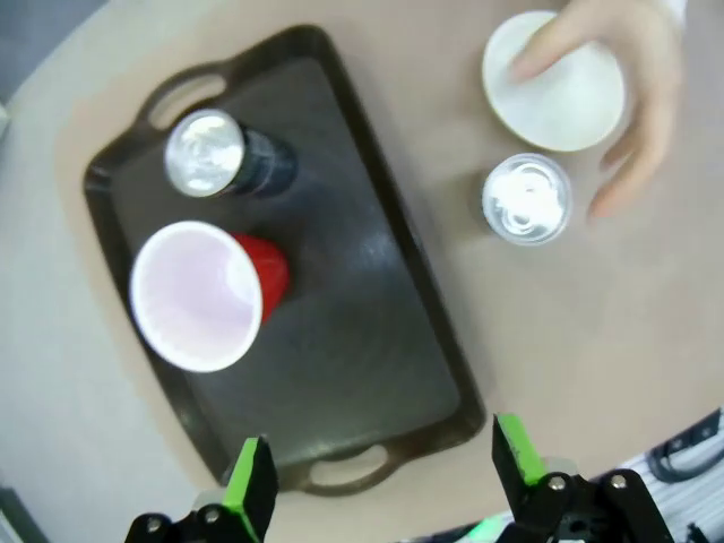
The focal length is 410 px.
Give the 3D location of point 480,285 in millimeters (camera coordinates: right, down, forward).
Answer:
(100, 7, 335)

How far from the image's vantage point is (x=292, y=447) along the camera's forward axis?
0.385 m

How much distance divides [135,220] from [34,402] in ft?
1.182

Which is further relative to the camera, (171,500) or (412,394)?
(171,500)

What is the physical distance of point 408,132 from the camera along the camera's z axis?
1.056 ft

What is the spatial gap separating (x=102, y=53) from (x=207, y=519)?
1.568ft

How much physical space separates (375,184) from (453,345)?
14.8cm

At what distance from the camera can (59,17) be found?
34.4 centimetres

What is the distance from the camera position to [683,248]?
301mm

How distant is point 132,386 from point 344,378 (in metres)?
0.249

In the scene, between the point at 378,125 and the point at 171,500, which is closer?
the point at 378,125

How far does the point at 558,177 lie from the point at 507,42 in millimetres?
124

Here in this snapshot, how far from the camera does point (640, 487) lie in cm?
7.7

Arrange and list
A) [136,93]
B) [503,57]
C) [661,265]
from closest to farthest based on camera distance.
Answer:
[503,57] → [661,265] → [136,93]

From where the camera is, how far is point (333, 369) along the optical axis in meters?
0.363

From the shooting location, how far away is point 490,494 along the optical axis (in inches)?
14.52

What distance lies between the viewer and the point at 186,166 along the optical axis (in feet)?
0.739

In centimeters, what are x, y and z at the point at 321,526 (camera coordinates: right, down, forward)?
(-4.5, 28.1, 40.4)

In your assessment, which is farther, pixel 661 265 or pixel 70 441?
pixel 70 441

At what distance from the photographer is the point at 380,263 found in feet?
1.116

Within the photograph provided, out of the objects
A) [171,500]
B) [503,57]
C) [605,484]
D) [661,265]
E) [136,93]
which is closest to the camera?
[605,484]

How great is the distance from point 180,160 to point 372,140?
0.473 feet

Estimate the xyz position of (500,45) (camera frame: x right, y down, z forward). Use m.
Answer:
(0.101, -0.168, 0.253)
